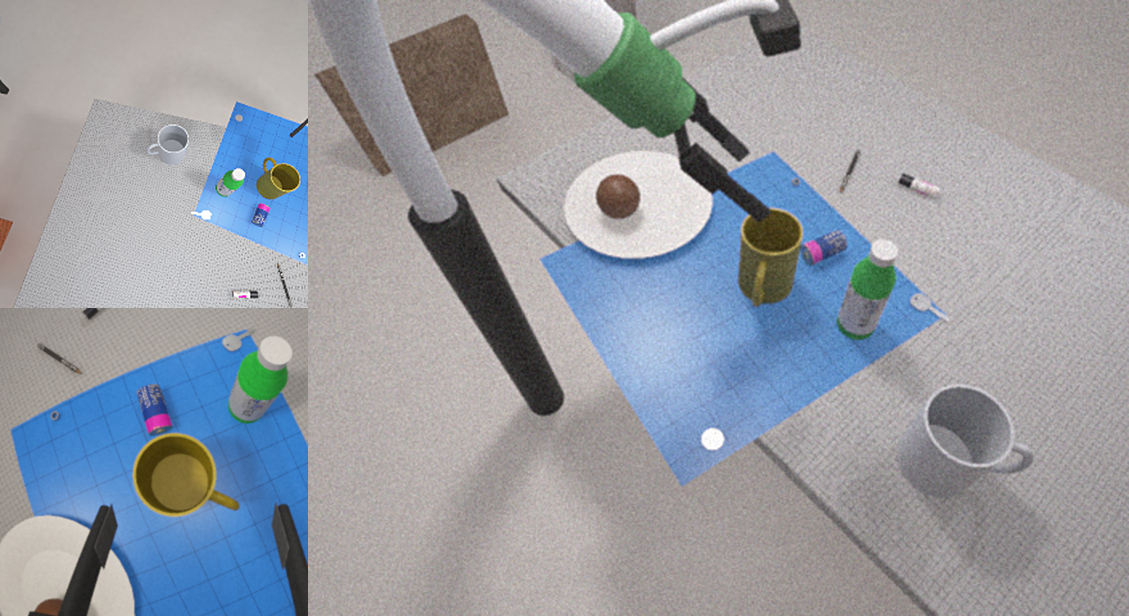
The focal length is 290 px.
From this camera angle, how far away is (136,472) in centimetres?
28.6

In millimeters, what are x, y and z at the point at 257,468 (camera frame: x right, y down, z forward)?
(139, 9, 372)

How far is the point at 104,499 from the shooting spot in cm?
39.4

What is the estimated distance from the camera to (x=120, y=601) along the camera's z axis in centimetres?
36.0

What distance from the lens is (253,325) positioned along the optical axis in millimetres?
402

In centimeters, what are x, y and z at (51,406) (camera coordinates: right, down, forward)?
(-16.1, -8.3, 42.6)

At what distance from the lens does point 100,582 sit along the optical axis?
0.37 metres

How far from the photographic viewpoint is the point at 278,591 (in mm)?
344

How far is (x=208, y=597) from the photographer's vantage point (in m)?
0.36

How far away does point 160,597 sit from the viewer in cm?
36.6

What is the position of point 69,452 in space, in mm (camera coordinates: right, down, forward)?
(-123, -13, 411)

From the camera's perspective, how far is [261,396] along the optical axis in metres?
0.28
